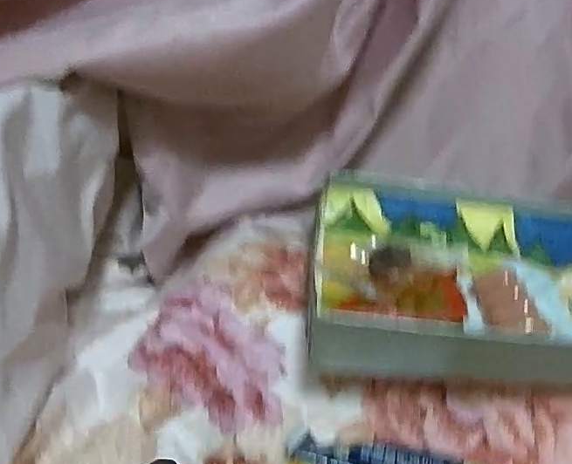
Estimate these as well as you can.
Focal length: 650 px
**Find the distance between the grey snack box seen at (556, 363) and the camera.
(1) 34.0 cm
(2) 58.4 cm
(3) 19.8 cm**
1

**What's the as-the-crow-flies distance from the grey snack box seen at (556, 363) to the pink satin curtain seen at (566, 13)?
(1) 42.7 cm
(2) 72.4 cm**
1

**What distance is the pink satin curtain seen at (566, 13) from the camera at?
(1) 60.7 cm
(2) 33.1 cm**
1

